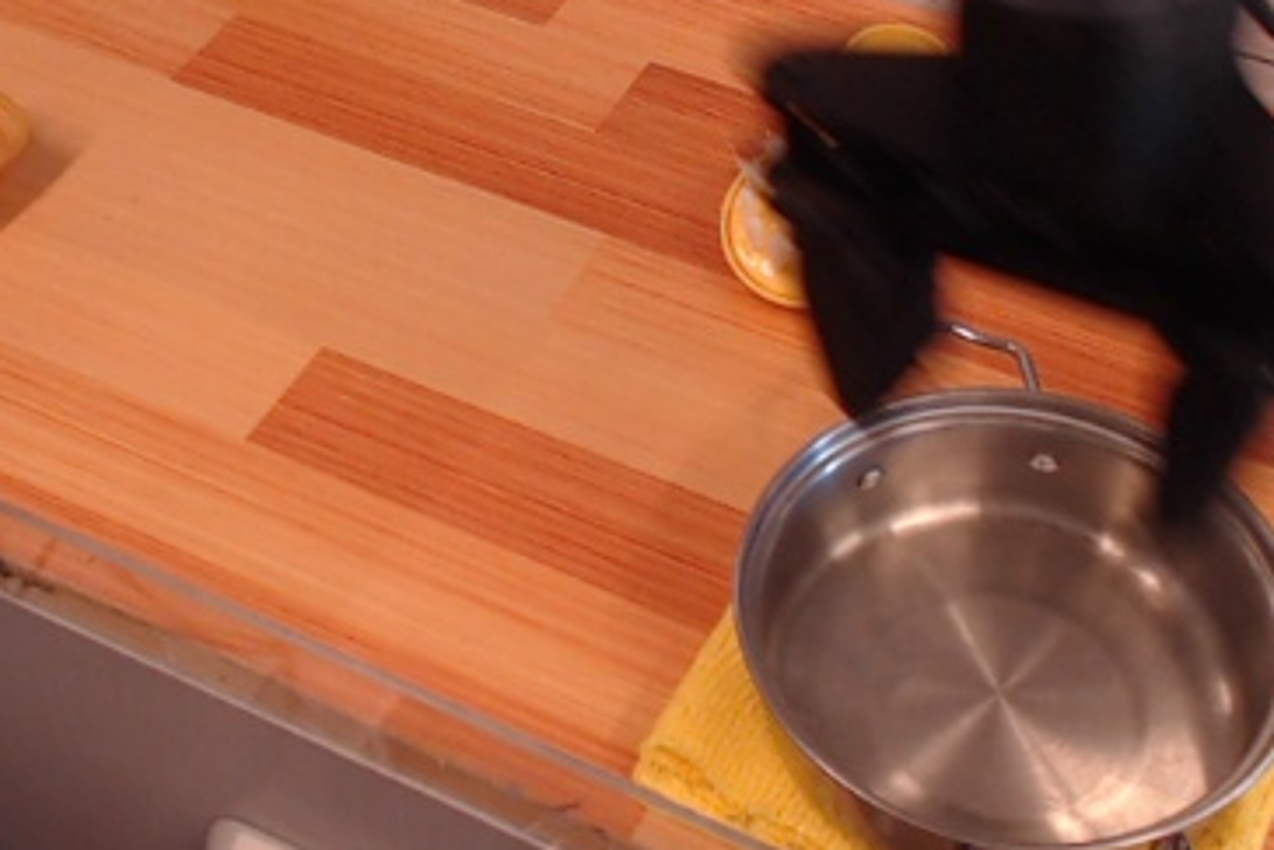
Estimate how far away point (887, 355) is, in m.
0.350
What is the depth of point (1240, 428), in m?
0.304
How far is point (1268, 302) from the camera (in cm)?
29.7
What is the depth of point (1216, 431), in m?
0.307
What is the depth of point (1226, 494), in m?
0.318
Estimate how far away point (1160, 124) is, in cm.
29.5
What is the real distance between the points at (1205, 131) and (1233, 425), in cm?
4.2
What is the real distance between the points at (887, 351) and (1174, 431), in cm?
5.4
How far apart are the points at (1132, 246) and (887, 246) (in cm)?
3.7
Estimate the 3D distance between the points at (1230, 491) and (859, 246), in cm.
6.6
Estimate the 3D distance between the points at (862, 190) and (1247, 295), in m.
0.060
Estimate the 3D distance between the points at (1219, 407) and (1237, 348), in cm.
1.2
